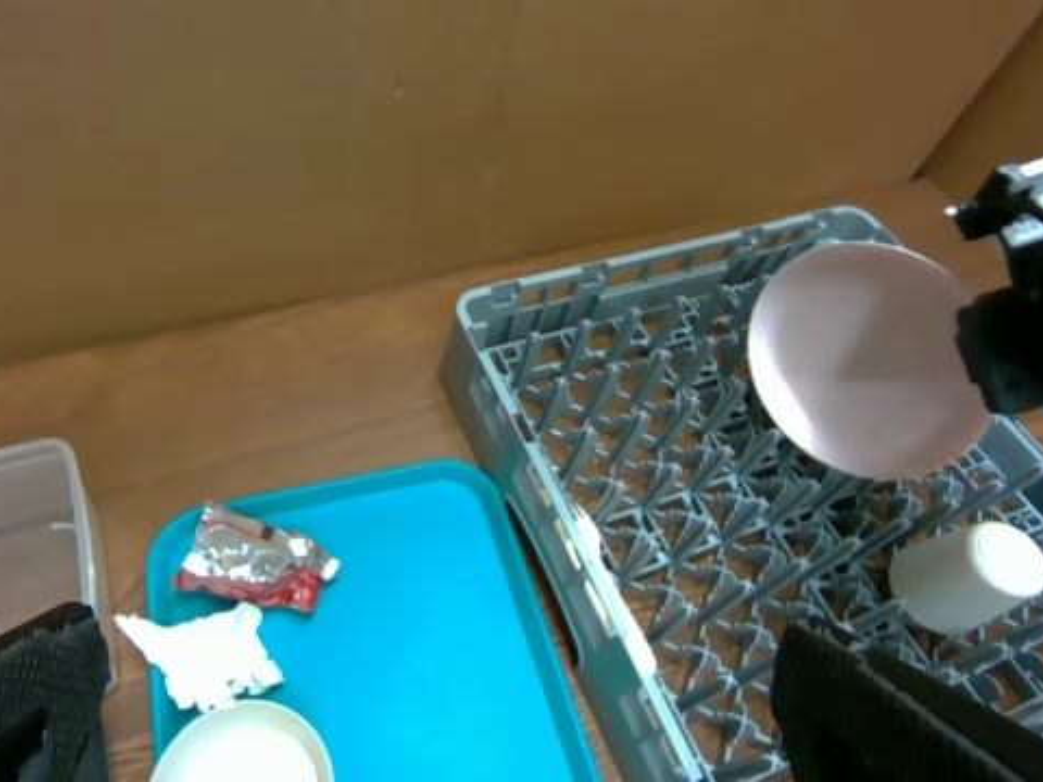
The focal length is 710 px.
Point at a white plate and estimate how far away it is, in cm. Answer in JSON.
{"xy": [865, 389], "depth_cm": 59.2}
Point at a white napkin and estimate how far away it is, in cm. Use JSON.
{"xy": [209, 654], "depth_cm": 52.2}
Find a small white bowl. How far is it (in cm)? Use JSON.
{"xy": [205, 737], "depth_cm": 49.6}
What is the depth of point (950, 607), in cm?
53.7
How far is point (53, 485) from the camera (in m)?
0.56
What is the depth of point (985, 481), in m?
0.68
